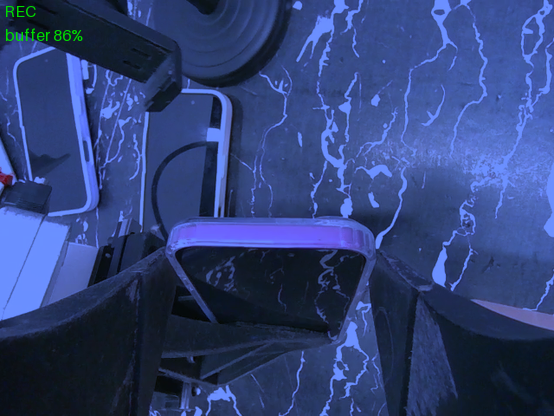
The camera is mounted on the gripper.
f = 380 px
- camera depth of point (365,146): 25.9 centimetres
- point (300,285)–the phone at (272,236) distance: 2.6 centimetres
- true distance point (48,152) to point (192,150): 16.0 centimetres
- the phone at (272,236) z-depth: 12.3 centimetres
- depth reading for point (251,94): 28.9 centimetres
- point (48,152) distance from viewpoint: 35.9 centimetres
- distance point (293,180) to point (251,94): 7.5 centimetres
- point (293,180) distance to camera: 28.1 centimetres
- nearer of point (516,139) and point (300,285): point (300,285)
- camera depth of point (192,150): 29.9 centimetres
